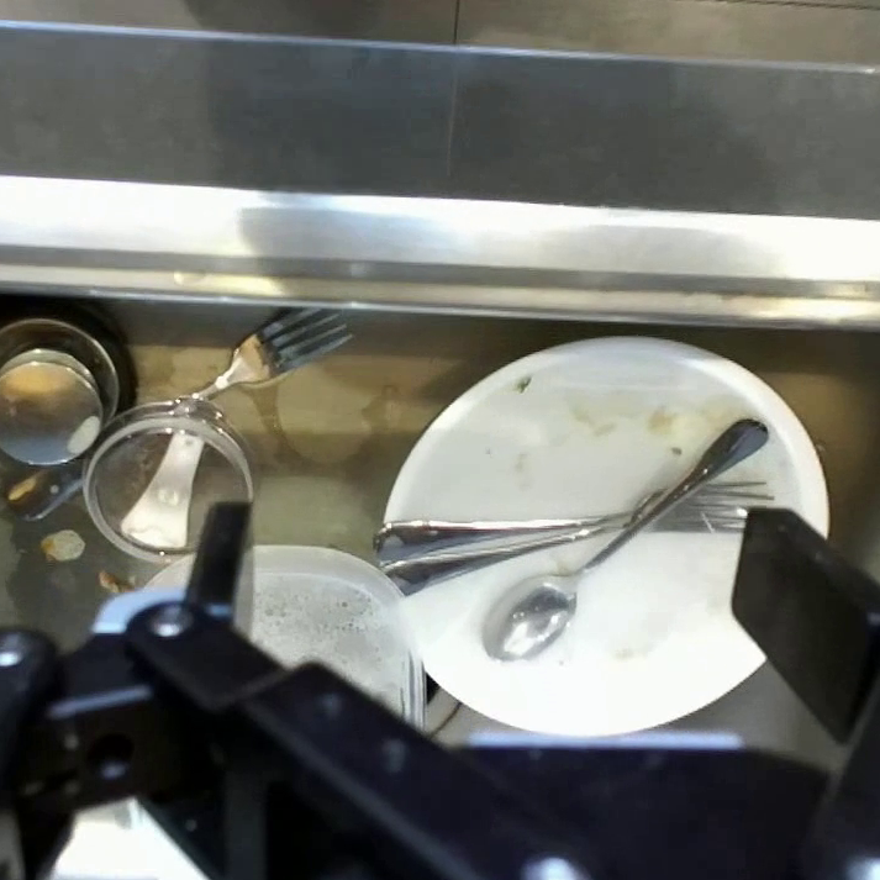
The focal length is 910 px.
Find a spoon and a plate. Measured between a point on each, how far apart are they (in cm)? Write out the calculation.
Spoon: pixel (532, 612), depth ~ 47.0 cm
Plate: pixel (586, 423), depth ~ 44.6 cm
Difference in the image plane ~ 10.0 cm
Depth difference = 47.0 - 44.6 = 2.4 cm
Total distance = sqrt(difference in the image plane**2 + depth difference**2) = sqrt(10.0**2 + 2.4**2) = 10.3 cm
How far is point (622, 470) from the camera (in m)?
0.454
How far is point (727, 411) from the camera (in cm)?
43.0
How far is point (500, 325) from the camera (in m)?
0.442
